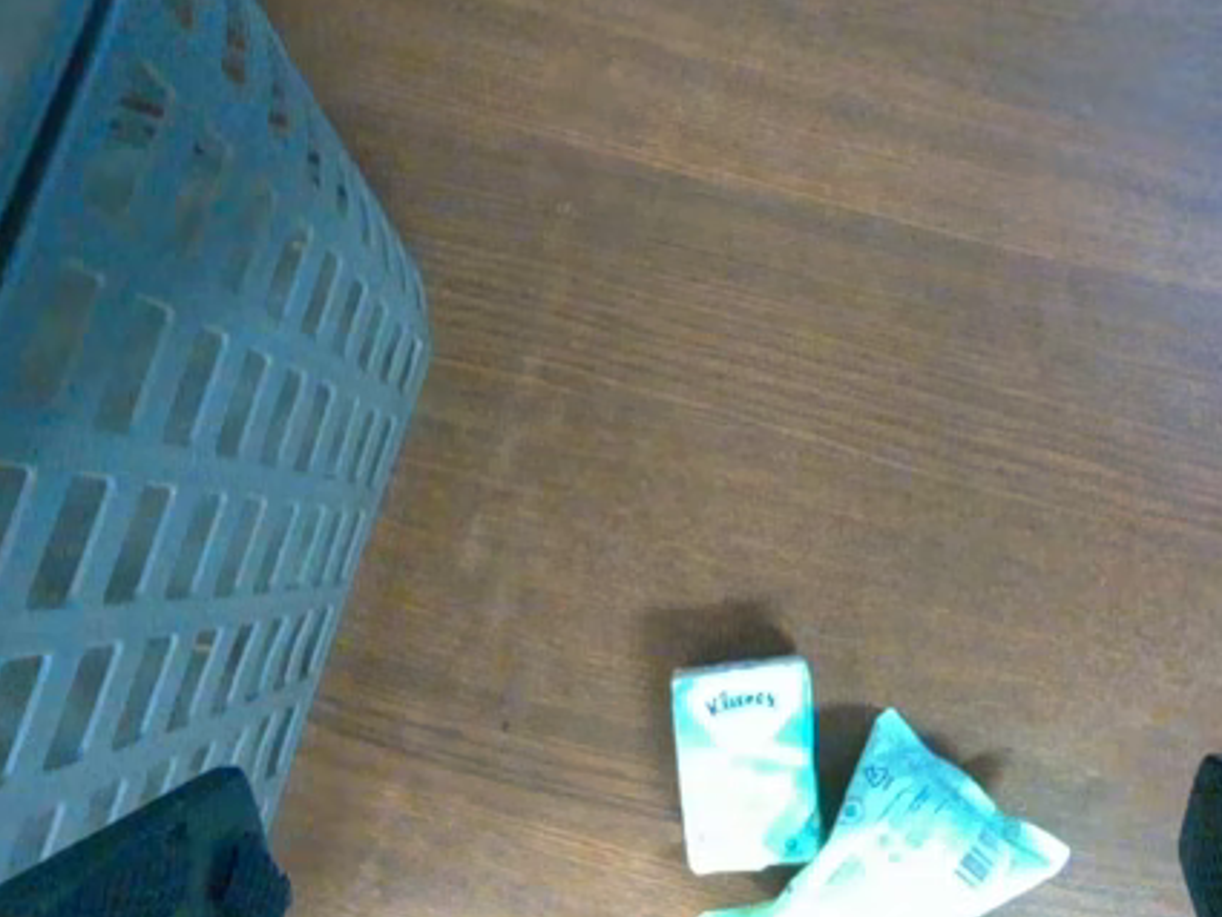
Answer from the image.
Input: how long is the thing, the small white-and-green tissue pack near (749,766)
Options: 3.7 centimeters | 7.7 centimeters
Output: 7.7 centimeters
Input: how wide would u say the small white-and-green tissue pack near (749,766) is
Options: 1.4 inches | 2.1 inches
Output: 2.1 inches
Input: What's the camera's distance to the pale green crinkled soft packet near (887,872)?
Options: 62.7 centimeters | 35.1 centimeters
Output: 35.1 centimeters
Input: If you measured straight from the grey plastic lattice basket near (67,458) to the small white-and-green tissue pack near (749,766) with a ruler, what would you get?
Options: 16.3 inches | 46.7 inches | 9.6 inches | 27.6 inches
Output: 9.6 inches
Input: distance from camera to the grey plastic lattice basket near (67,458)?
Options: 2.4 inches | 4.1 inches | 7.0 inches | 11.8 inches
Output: 7.0 inches
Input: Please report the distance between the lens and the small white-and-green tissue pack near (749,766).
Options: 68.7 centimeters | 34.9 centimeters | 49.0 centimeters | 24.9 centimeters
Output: 34.9 centimeters
